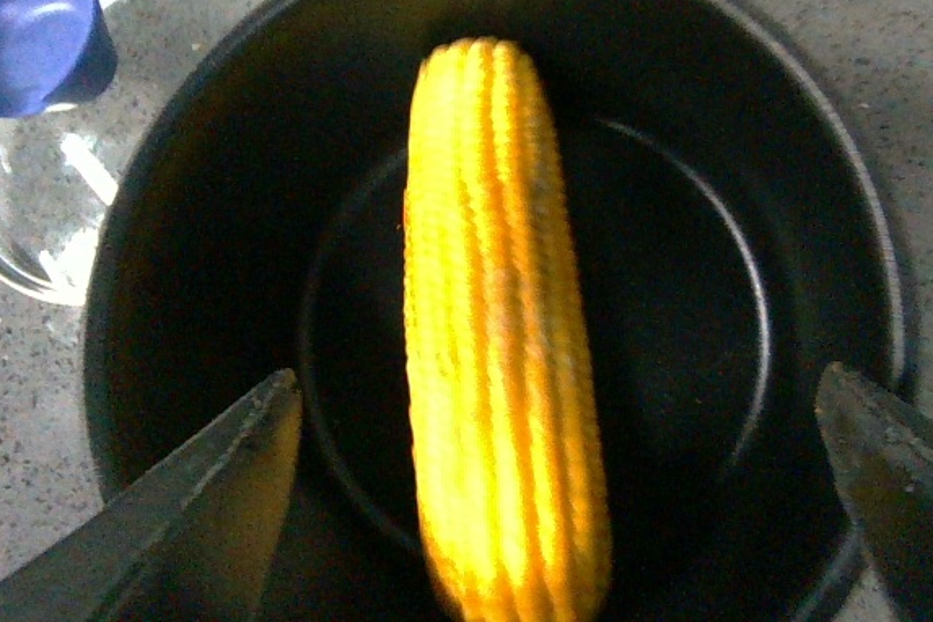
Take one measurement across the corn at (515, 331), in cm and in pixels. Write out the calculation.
Real size ≈ 4.4 cm
Edges: (406, 344), (583, 324)
Size in pixels = √((583 - 406)² + (344 - 324)²) = 178 px
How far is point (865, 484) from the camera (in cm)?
8.8
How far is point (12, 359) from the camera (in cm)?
24.4
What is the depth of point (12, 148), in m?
0.262
